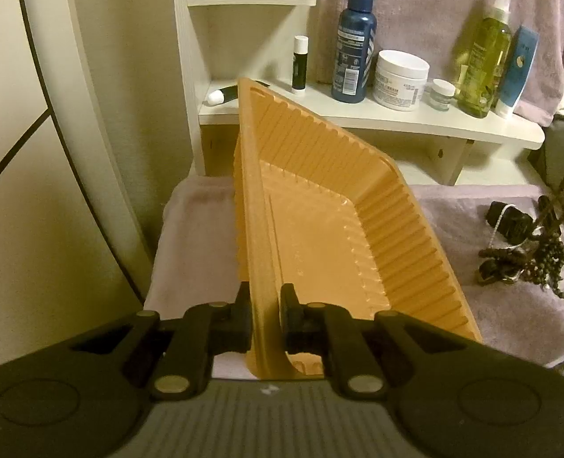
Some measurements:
The distance from the camera to the orange tray at <322, 212> comes out to 342 millimetres.
Of the white corner shelf at <366, 117> and pixel <171, 348>, the one nearer the lens is pixel <171, 348>.
Weighing the cream jar at <400, 79> against pixel <180, 125> for camera distance, the nearer is the cream jar at <400, 79>.
Of the two, the spray bottle at <355, 41> and pixel <226, 51>, the farther is pixel <226, 51>.
The green oil bottle at <484, 57> is at a depth of 311 millimetres.
The scene depth at pixel <461, 11> is 300 millimetres.
The distance from the camera to pixel <3, 136> is 255 millimetres.
